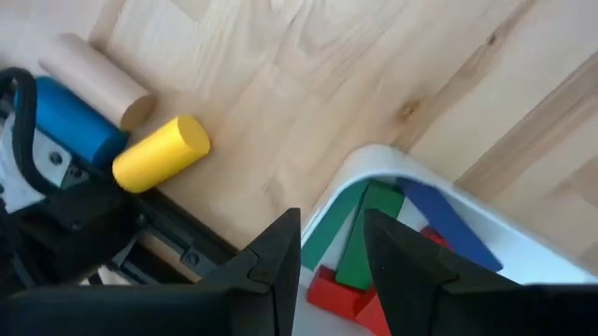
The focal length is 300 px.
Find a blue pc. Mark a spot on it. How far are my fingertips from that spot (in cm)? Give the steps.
Where the fingertips would meet: at (329, 223), depth: about 11.0 cm
Blue pc: at (434, 219), depth: about 17.0 cm
Ahead = object depth - fingertip depth = 17.0 - 11.0 = 6.0 cm
Right of the fingertips: about 6.5 cm
Down from the fingertips: about 0.9 cm
Distance = sqrt(ahead^2 + right^2 + down^2) = sqrt(6.0^2 + 6.5^2 + 0.9^2) = 8.9 cm
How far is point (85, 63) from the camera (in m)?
0.183
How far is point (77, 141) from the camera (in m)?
0.197
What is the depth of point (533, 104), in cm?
17.0
